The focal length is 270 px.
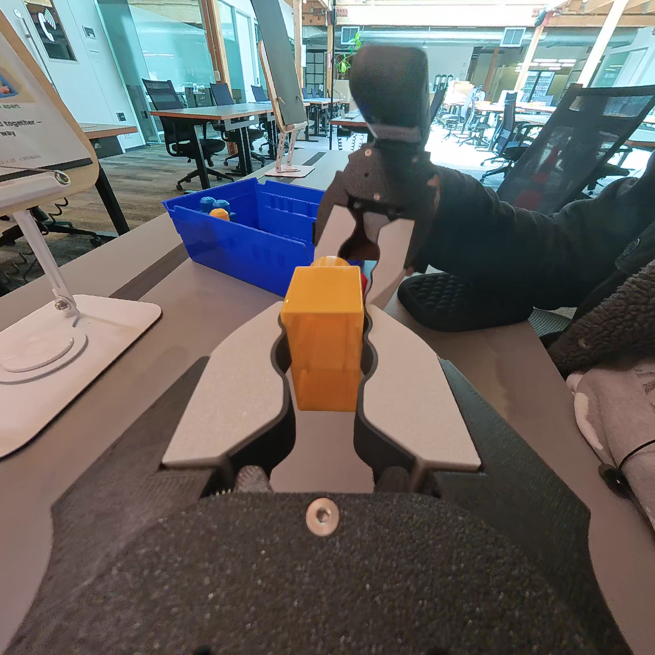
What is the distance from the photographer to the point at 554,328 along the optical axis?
41.3 centimetres

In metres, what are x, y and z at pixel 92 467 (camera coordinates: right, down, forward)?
(-0.052, 0.031, 0.061)

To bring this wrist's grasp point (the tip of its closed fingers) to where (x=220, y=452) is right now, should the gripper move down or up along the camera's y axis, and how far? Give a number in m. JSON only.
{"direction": "down", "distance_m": 0.038}

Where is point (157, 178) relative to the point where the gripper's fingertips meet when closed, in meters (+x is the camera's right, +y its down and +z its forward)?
(-2.284, -1.991, 3.556)

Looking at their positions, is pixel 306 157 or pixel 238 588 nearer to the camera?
pixel 238 588

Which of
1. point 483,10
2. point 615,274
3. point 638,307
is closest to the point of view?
point 638,307

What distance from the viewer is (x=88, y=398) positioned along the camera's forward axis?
0.275 metres

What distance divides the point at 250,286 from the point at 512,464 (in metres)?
0.423

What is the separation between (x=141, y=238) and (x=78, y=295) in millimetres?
213

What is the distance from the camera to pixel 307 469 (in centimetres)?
23.0

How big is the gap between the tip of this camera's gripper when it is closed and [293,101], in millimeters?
1229

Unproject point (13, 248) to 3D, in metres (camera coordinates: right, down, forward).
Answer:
(-2.336, -0.584, 2.042)

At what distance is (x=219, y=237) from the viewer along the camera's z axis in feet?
1.341

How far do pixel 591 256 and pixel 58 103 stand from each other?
62.8 cm

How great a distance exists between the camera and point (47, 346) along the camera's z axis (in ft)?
1.024

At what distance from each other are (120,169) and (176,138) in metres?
1.814

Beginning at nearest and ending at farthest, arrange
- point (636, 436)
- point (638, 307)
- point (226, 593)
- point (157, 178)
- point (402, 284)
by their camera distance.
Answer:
1. point (226, 593)
2. point (636, 436)
3. point (638, 307)
4. point (402, 284)
5. point (157, 178)

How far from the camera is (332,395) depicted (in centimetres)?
12.9

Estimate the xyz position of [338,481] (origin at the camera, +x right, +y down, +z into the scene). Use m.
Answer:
(0.009, 0.126, 0.223)

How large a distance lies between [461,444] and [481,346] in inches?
12.94

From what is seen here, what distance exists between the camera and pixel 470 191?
0.302 metres

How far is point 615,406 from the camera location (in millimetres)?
242

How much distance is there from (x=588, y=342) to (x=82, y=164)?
57.9 cm

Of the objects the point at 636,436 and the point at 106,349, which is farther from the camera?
the point at 106,349

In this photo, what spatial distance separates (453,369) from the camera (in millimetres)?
89

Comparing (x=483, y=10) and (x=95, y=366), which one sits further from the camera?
(x=483, y=10)

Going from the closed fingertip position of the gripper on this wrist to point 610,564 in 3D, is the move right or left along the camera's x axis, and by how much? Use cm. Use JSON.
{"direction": "right", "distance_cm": 19.4}
